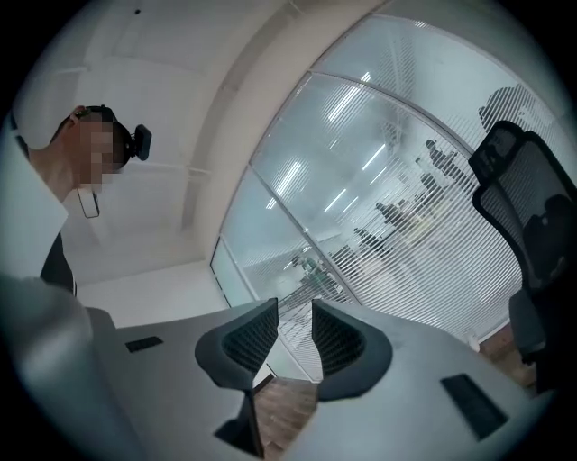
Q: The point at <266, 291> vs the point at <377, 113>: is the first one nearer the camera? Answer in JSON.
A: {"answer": false}
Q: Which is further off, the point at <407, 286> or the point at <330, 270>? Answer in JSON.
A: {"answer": "point at <330, 270>"}
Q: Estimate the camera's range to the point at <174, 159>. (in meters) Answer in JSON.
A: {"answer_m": 1.302}
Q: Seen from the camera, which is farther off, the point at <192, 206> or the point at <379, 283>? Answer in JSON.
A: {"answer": "point at <192, 206>"}
